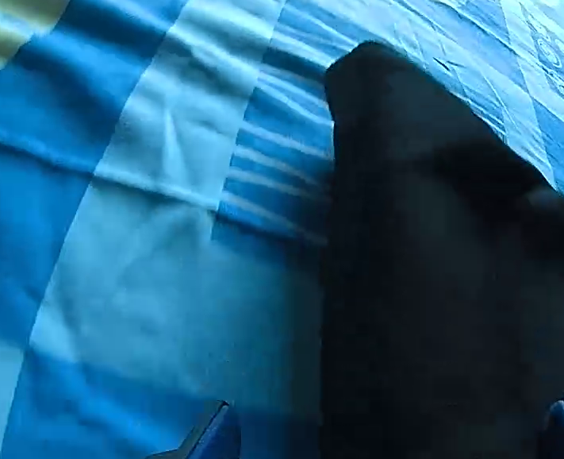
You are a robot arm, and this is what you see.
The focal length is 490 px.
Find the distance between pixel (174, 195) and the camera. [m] About 0.14 m.
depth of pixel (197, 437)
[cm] About 10 cm.
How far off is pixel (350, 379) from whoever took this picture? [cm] About 11 cm.
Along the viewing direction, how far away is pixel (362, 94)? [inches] About 6 in.
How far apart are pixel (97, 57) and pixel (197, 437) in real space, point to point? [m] About 0.13 m.
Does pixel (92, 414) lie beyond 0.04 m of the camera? Yes.
